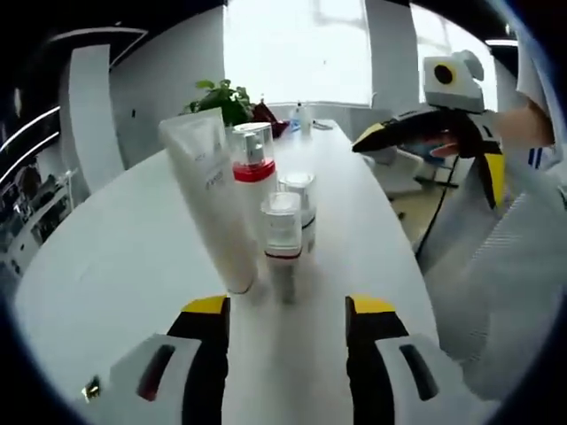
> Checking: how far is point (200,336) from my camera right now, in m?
0.063
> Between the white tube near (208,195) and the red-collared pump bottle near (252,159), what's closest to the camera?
white tube
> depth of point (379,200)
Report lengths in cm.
35.7
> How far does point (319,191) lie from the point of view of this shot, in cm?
39.6
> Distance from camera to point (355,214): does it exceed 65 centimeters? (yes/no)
No
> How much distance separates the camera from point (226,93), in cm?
69.9
